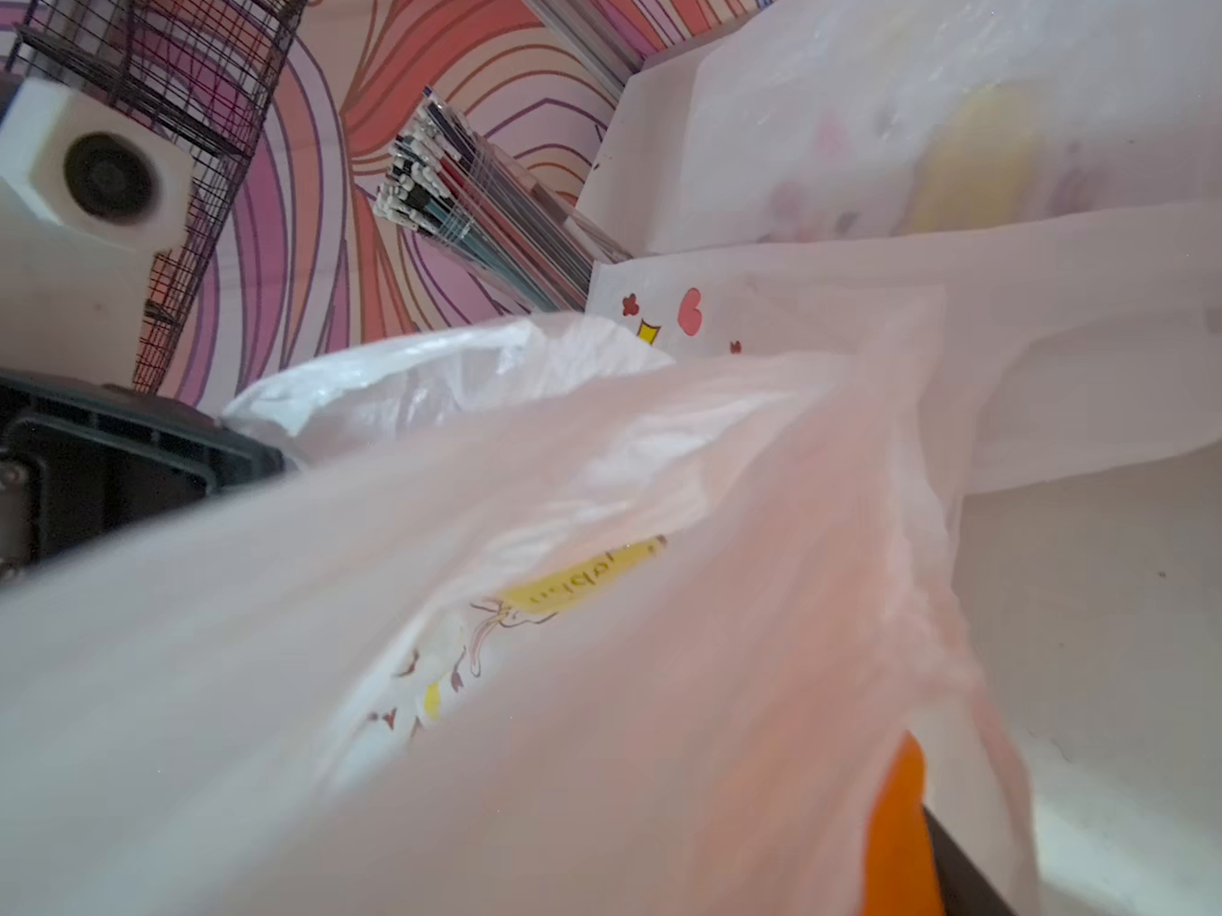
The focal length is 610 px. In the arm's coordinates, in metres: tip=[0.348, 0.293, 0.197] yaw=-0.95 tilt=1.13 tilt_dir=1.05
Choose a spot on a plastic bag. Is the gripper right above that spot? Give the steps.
Plastic bag: pixel (1027, 103)
Where the gripper would land: (1024, 848)
Gap right in the picture ≈ 0.080 m
Gap up in the picture ≈ 0.296 m
Picture right, in the arm's axes = (cos(yaw), sin(yaw)) = (cos(-0.95), sin(-0.95)) = (0.582, -0.813)
Picture up, in the arm's axes = (-sin(yaw), cos(yaw)) = (0.813, 0.582)
Move = gap right * picture right + gap up * picture up = 0.080 * (0.582, -0.813) + 0.296 * (0.813, 0.582) = (0.287, 0.107) m
New position = tip + move = (0.348, 0.293) + (0.287, 0.107) = (0.635, 0.400) m
Distance to move = sqrt(0.287^2 + 0.107^2) = 0.306 m
Lined up (within 0.02 m)? 0.306 >= 0.02, so no
